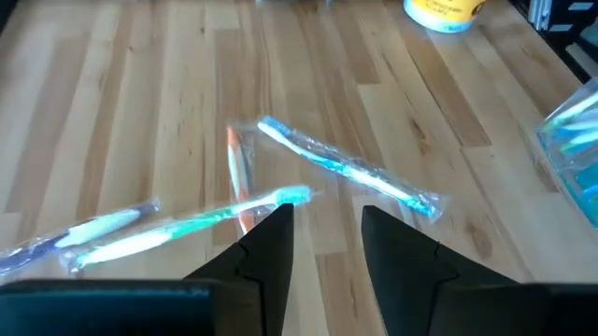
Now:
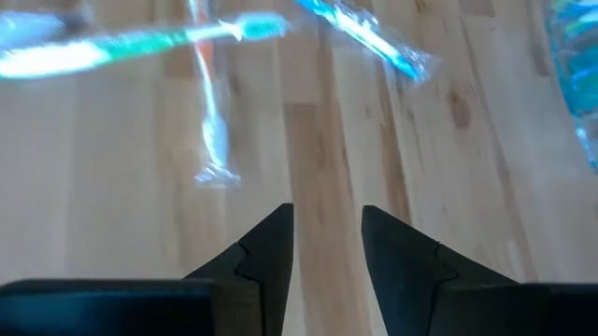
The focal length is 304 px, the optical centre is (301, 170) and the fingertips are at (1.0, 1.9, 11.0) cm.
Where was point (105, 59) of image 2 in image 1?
[168, 238]
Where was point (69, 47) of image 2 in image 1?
[143, 233]
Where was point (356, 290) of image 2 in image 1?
out of view
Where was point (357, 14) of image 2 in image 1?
[371, 171]
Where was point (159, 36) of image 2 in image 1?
[209, 215]
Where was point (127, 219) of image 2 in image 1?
out of view
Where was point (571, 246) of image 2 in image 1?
out of view
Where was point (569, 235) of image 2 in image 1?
out of view
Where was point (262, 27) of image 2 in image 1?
[292, 199]
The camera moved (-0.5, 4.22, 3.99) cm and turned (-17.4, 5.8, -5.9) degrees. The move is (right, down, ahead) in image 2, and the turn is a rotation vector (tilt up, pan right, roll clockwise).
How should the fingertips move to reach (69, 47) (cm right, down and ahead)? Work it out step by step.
In image 1: (143, 233)
Lens distortion: small
Corrected for the turn = (143, 233) rotated by (17.4, -5.8, 5.9) degrees = (102, 122)
Disparity in y = 122 - 47 = 75 px
Pixels from centre = 122 - 170 = -48 px
Depth = (focal length × move down - pixels from centre × move ahead) / disparity = (304 × 4.22 - (-48) × 3.99) / 75 = (1282.88 - (-191.52)) / 75 = 1474.4 / 75 = 19.7 cm
Right of the camera ≈ -15.3 cm
Down from the camera ≈ -8.1 cm
Offset = (right, down, depth) - fingertips = (-15.3, -8.1, 19.7) - (1.0, 1.9, 11.0) = (-16.3, -10.0, 8.7) cm
Between the fingers? no
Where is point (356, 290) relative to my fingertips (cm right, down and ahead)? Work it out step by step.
In image 1: out of view, so can't triangulate
Estimated depth ≈ 20.1 cm
Right of the camera = (x - centre x) × depth / focal length = (356 - 301) × 20.1 / 304 = 3.6 cm
Down from the camera = (y - centre y) × depth / focal length = (290 - 170) × 20.1 / 304 = 7.9 cm
Offset = (right, down, depth) - fingertips = (3.6, 7.9, 20.1) - (1.0, 1.9, 11.0) = (2.6, 6.0, 9.1) cm
Between the fingers? no
